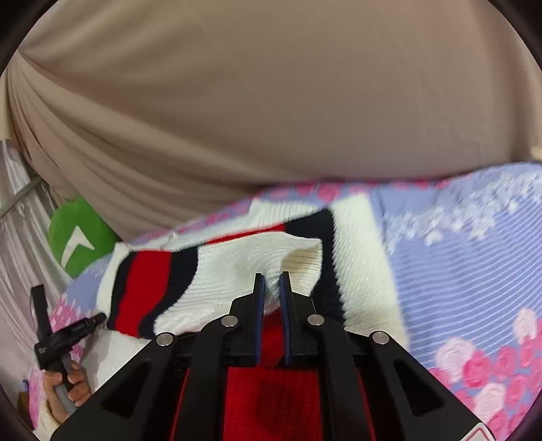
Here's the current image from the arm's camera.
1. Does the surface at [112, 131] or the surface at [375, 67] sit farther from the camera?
the surface at [112, 131]
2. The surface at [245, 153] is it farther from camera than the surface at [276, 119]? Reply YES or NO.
YES
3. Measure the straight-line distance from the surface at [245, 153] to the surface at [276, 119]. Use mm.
about 74 millimeters
